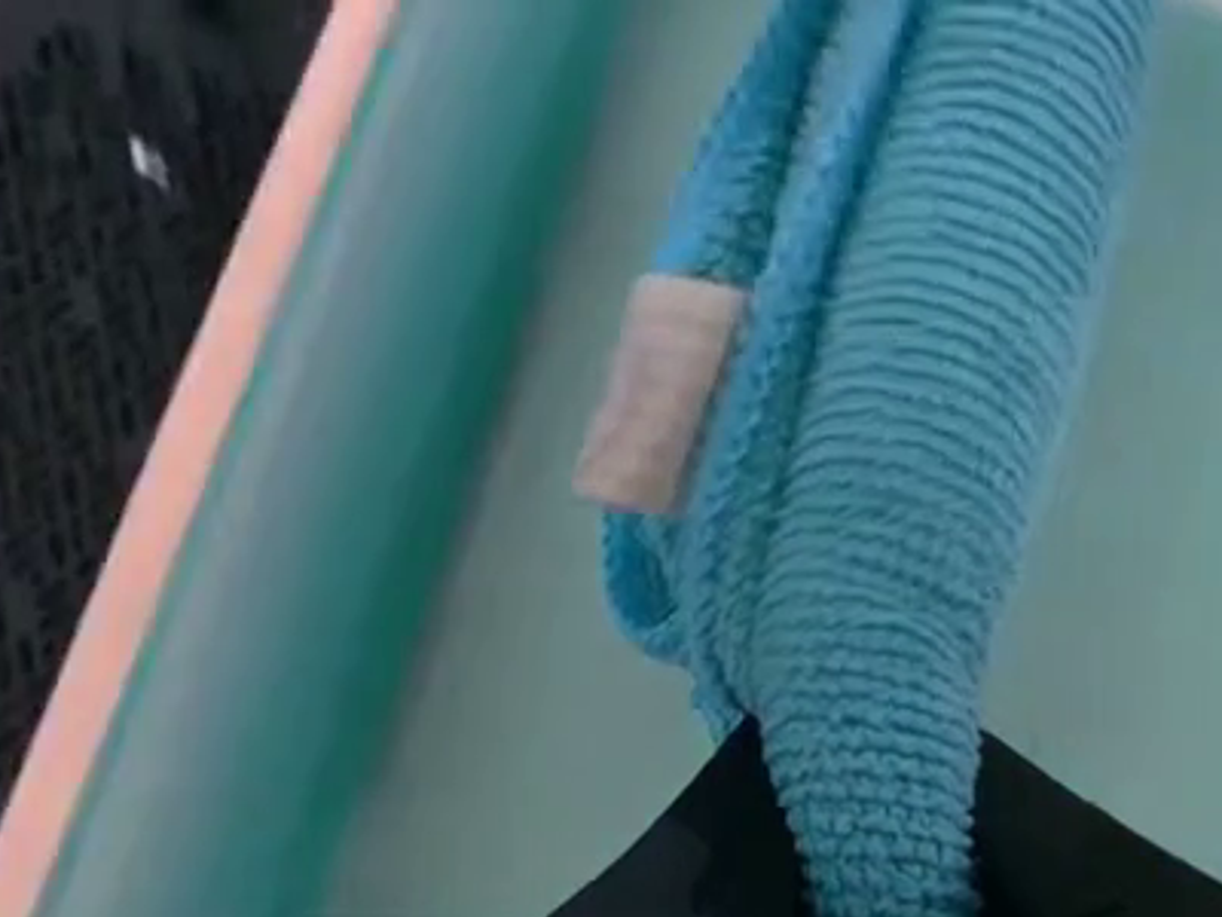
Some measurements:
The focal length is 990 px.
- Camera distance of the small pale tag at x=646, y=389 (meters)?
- 0.107m
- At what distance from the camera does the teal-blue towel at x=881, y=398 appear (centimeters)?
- 8.8cm
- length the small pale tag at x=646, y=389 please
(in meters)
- 0.026m
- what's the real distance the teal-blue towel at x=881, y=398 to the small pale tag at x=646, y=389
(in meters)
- 0.030m
